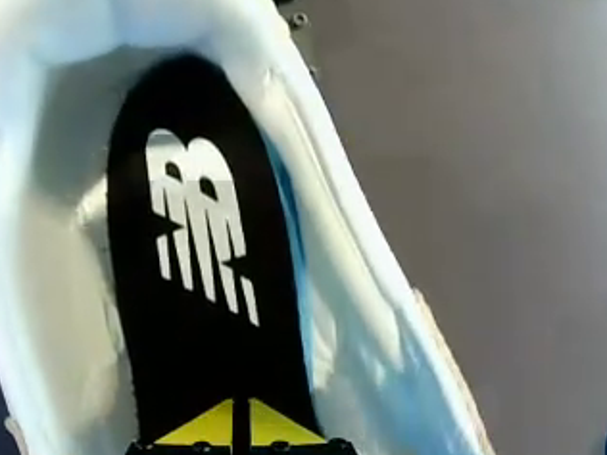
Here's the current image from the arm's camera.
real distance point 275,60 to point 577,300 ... 10.6 inches
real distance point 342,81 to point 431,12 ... 3.3 inches
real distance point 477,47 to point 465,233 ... 4.6 inches
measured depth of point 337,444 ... 3.3 inches
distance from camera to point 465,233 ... 7.8 inches
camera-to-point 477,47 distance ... 8.5 inches
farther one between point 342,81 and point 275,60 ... point 342,81
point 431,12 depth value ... 8.1 inches
